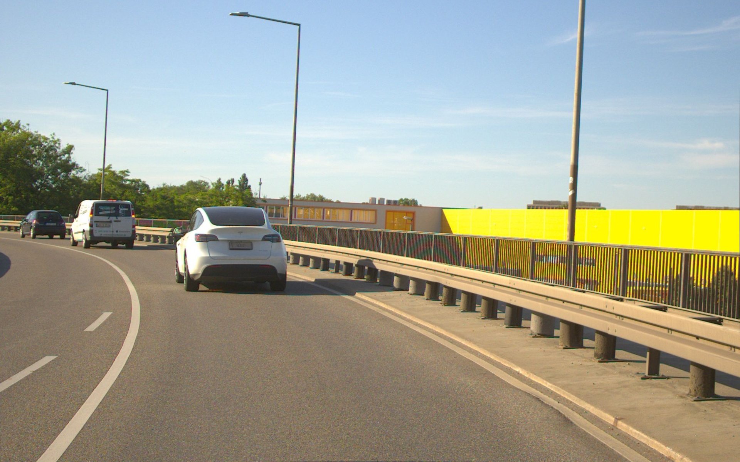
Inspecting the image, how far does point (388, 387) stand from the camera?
11284 millimetres

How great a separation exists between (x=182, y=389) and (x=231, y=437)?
2422 mm

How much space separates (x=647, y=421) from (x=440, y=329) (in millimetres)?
7999

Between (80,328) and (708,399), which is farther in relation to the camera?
(80,328)

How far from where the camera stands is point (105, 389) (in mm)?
11129

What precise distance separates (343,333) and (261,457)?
846 centimetres

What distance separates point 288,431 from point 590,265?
14.4m

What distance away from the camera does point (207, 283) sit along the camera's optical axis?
24365 mm

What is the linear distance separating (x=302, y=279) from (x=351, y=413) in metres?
18.5

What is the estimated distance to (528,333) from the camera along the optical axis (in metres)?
15.6

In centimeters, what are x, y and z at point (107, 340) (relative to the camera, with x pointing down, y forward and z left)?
(133, 1539, 303)

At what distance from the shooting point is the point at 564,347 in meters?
14.0

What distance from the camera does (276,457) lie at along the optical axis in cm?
804

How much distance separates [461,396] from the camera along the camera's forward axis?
1105cm

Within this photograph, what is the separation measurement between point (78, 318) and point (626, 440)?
11.3 meters

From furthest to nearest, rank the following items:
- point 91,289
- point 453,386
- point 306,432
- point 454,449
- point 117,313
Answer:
point 91,289
point 117,313
point 453,386
point 306,432
point 454,449

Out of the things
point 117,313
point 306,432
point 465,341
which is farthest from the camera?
point 117,313

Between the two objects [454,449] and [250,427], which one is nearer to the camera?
[454,449]

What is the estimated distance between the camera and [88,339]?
15717 millimetres

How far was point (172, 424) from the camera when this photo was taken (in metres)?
9.30

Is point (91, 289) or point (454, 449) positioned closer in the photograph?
point (454, 449)

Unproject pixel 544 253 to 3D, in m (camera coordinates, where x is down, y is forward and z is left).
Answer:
(0.51, 25.37, -3.41)

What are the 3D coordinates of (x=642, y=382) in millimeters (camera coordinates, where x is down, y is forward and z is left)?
(1287, 10973, -2285)
